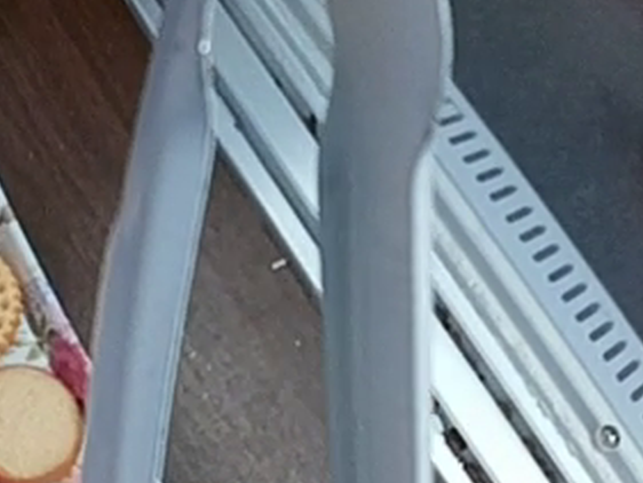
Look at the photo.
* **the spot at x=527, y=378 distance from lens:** 307 mm
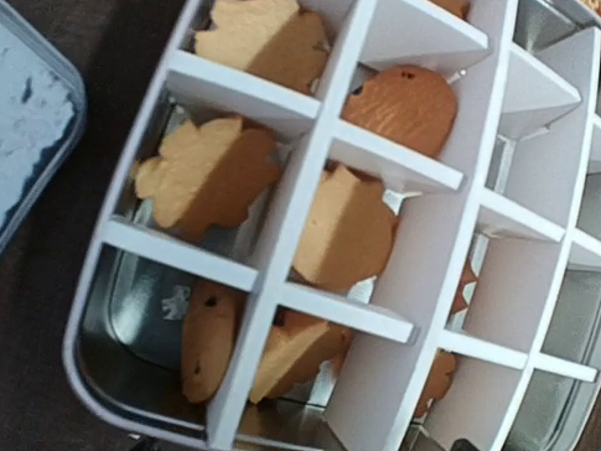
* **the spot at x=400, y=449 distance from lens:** 130 mm
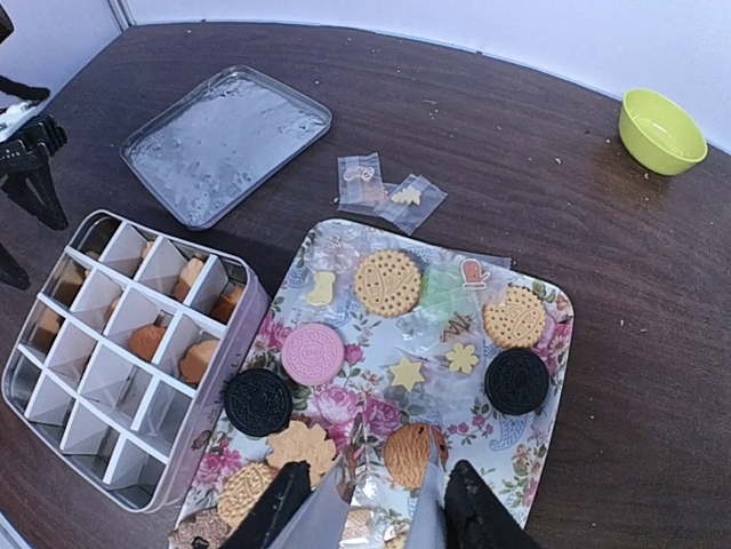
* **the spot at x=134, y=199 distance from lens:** 345 mm
